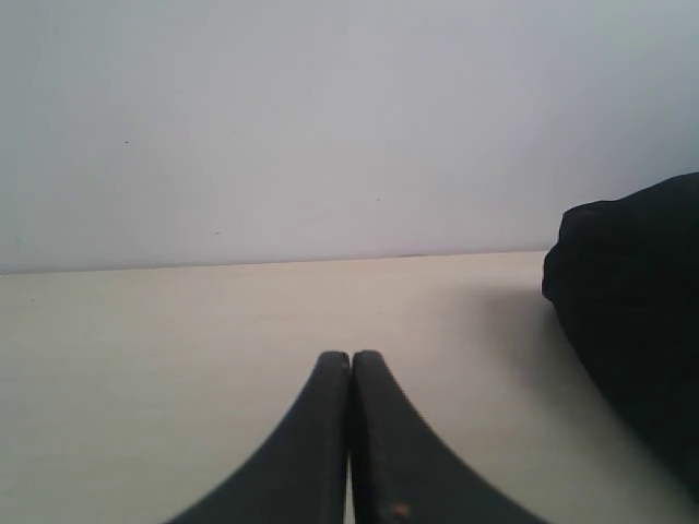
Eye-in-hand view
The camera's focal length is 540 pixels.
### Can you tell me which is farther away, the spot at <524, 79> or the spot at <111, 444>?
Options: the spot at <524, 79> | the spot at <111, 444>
the spot at <524, 79>

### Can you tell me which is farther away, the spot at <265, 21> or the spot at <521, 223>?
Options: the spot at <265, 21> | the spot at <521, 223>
the spot at <521, 223>

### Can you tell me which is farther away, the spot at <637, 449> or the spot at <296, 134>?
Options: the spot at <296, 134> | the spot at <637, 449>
the spot at <296, 134>

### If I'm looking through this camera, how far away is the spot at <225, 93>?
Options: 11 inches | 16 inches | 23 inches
23 inches

